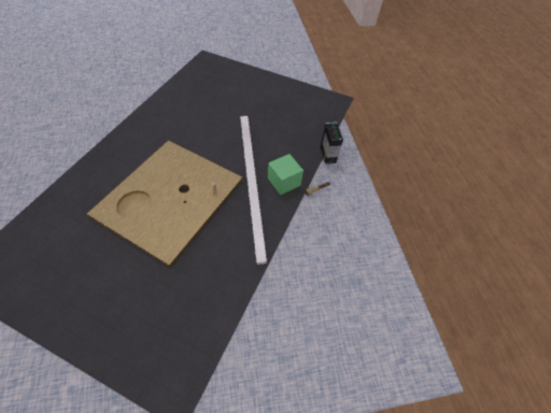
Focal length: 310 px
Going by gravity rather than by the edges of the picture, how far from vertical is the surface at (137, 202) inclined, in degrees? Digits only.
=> 90
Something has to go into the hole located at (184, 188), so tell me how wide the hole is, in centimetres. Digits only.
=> 1.5
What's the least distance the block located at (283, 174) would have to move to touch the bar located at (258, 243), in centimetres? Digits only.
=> 1.9
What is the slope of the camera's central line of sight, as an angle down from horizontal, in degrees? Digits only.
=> 57
